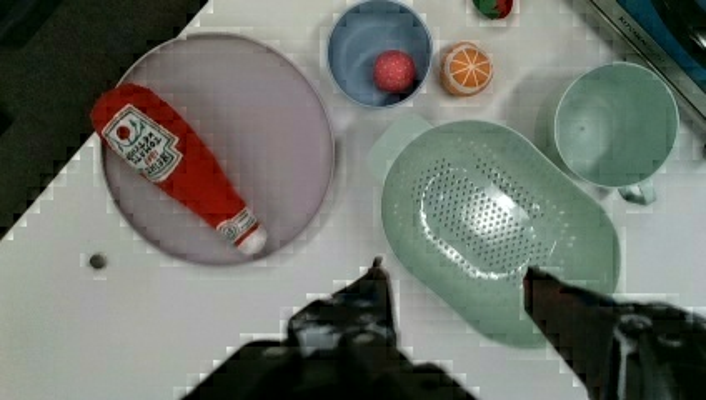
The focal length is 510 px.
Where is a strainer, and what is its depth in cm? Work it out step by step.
Pixel: (500, 225)
Endpoints: (440, 295), (555, 167)
Apparent span = √((555 - 440)² + (295 - 167)²) = 172 px
Actual span ≈ 17.4 cm
Distance from the camera = focal length × actual span / apparent span = 510 × 17.4 / 172 = 51.6 cm
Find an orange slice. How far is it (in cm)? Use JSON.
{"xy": [465, 69], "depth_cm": 55.4}
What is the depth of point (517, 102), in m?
0.60
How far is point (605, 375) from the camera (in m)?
0.13
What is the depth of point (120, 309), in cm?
57.6
